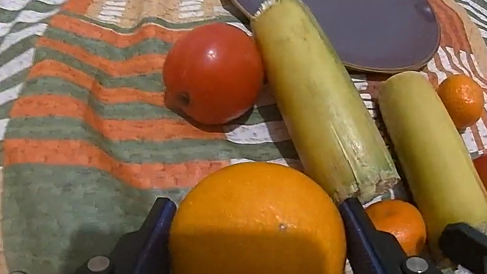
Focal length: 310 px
Query: If this photo were rotated 360 degrees, which side would the small orange fruit near (459,91) be on, left or right?
[A] left
[B] right
Result: [B] right
Query: Is the small orange fruit near (459,91) lost if only the right half of the frame is kept?
[A] yes
[B] no
Result: [B] no
Query: Which half of the picture (left or right) would you mask so that the part of the purple plate near (379,21) stays visible?
[A] right
[B] left
Result: [B] left
